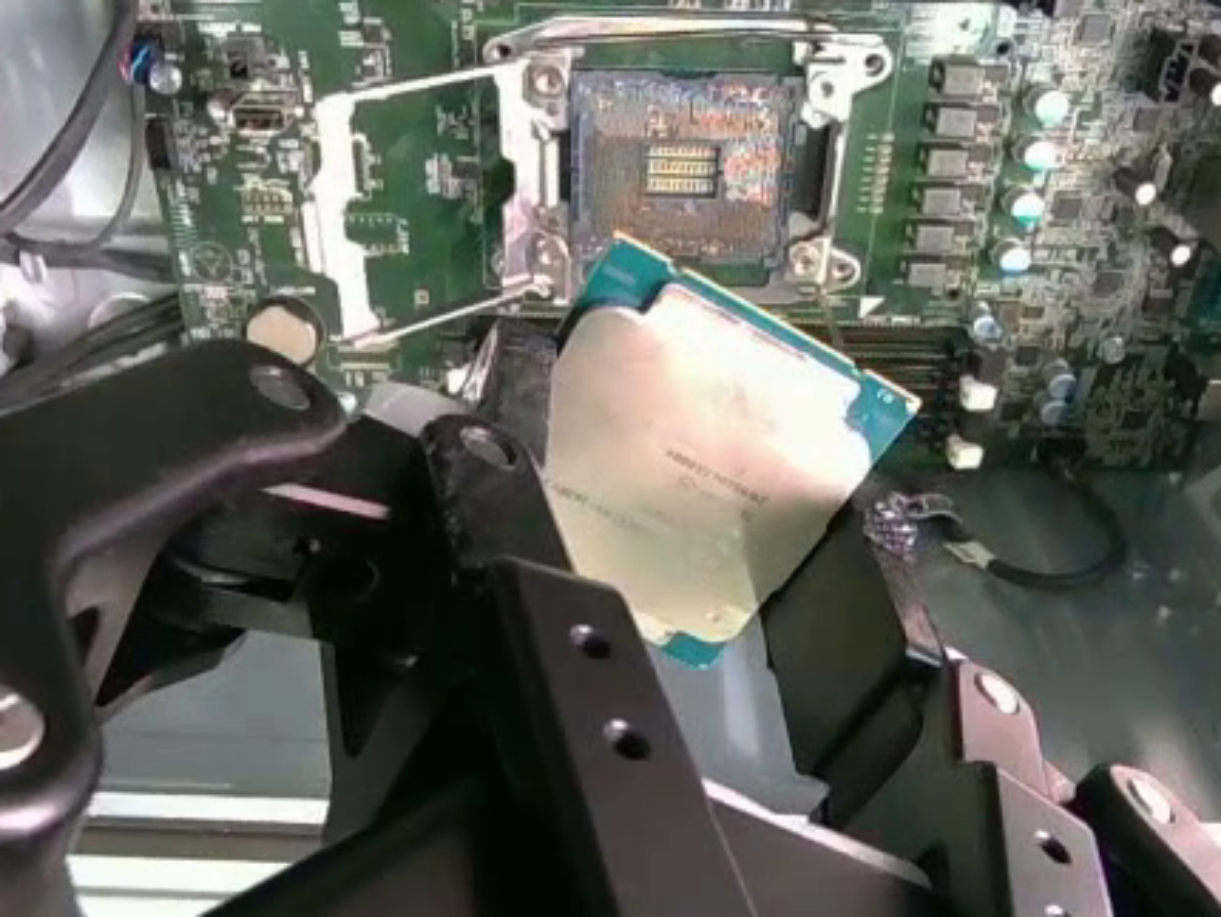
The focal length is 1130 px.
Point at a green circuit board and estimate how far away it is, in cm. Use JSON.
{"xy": [810, 72], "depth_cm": 28.1}
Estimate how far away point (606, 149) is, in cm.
29.4
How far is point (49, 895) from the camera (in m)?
0.063
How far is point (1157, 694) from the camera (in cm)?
27.3
